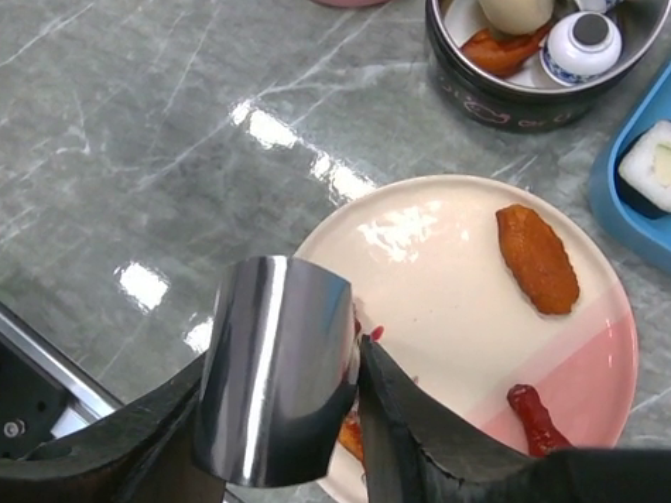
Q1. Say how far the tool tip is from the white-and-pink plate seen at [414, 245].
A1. 198 millimeters

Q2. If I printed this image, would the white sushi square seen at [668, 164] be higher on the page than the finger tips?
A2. Yes

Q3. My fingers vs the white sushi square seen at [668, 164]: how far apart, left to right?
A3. Right by 193 millimeters

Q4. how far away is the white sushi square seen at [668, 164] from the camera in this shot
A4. 295 millimeters

